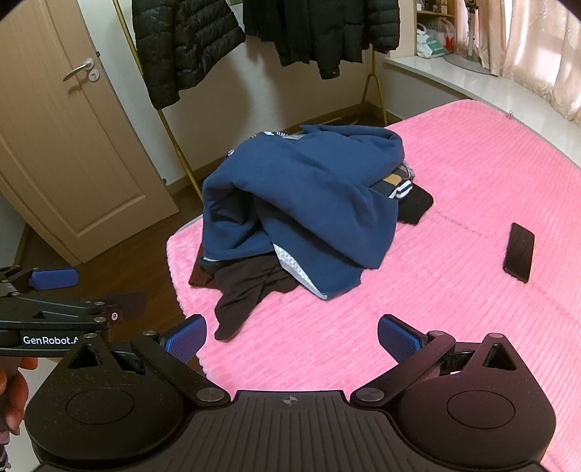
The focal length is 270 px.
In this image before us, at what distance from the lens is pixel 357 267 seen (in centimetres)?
53.2

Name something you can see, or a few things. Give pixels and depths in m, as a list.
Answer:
- pink ribbed bedcover (454, 182): 0.628 m

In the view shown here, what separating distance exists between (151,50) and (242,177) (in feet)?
2.184

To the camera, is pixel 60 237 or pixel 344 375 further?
pixel 60 237

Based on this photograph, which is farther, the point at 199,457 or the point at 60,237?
the point at 60,237

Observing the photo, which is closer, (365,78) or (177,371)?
(177,371)

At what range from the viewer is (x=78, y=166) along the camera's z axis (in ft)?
3.671

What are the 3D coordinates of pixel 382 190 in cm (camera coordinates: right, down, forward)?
(19.1, -10.6, 51.0)

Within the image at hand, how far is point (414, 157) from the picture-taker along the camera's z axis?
28.03 inches

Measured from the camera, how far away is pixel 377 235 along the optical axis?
525 millimetres

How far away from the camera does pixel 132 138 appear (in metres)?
1.174

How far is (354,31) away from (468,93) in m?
0.816

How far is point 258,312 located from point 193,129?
4.373ft

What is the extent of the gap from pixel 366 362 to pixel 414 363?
1.412 feet

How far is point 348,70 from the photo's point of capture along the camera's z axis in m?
1.545

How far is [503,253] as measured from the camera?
18.87 inches

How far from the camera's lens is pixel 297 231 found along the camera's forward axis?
0.495 metres

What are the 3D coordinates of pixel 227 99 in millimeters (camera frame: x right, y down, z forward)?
(-357, -851, 1396)
